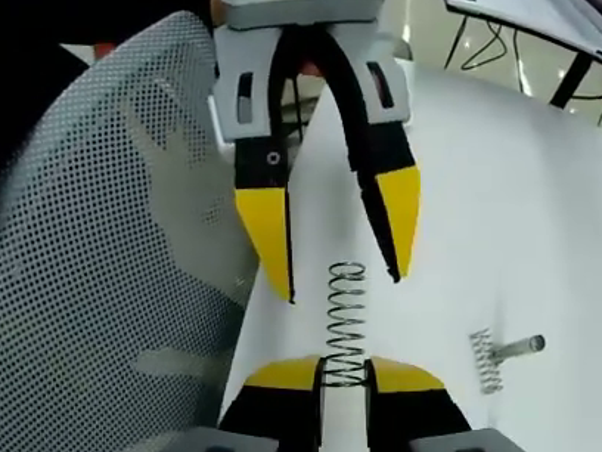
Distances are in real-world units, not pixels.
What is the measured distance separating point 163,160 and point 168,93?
0.148 ft

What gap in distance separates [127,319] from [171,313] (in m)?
0.038

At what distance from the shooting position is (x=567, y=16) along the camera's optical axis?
0.225 m

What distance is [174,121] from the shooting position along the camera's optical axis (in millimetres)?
195

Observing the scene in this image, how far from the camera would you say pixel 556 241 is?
24.0cm

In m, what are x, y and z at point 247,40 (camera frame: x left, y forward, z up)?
(0.027, 0.125, 0.085)

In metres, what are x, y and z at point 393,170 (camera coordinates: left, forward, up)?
(-0.039, 0.127, 0.024)

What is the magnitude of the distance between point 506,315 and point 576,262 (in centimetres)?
11.6

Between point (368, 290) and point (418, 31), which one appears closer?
point (368, 290)

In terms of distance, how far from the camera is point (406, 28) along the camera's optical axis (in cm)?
181.6

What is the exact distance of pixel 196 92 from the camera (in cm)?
20.0

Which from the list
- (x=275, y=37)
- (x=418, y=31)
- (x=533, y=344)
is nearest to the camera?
(x=275, y=37)

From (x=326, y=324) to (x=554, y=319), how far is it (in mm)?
207

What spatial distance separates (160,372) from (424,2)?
3.077m

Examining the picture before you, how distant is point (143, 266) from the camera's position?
19.4 cm

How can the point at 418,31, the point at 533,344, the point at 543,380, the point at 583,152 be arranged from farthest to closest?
1. the point at 418,31
2. the point at 583,152
3. the point at 543,380
4. the point at 533,344

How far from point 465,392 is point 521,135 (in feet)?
1.029

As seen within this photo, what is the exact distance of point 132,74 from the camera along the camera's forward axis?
157 millimetres

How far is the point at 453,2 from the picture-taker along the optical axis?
23.3 centimetres

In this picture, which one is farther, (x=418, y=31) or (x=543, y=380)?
(x=418, y=31)

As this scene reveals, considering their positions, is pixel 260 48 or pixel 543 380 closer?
pixel 260 48

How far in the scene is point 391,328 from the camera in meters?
0.219

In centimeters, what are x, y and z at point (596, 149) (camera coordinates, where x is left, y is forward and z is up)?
(-43.8, 30.1, 11.7)
